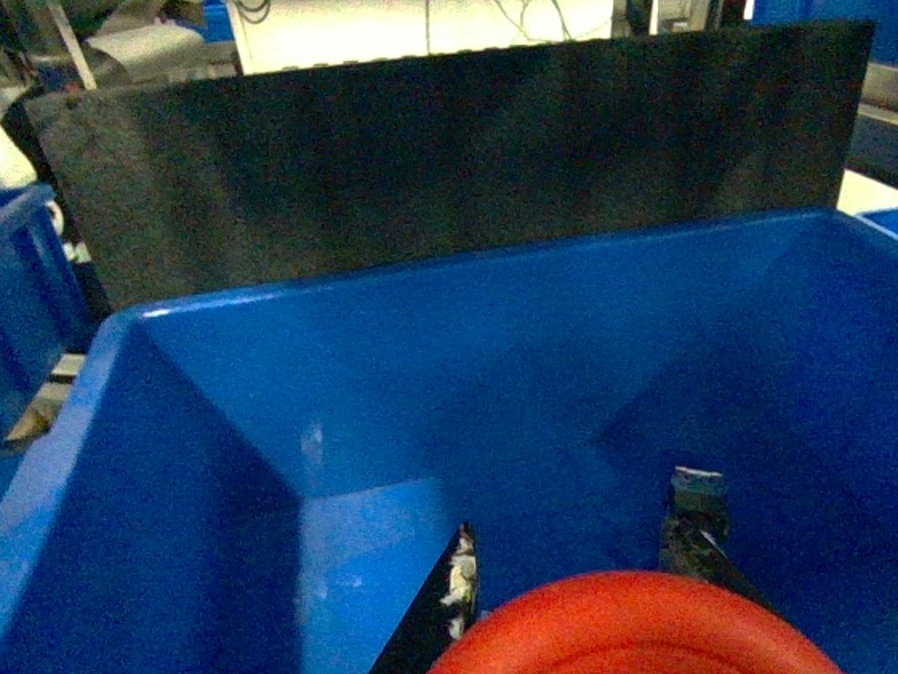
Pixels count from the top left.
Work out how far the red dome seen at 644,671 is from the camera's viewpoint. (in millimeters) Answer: It's roughly 66 mm from the lens.
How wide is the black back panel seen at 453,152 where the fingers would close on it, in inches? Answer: About 4.3 in across.
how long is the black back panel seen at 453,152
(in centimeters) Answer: Looks like 47.6 cm.
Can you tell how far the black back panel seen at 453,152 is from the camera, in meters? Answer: Depth: 0.373 m.
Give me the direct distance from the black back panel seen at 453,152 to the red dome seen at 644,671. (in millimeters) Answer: About 354 mm, straight-line.
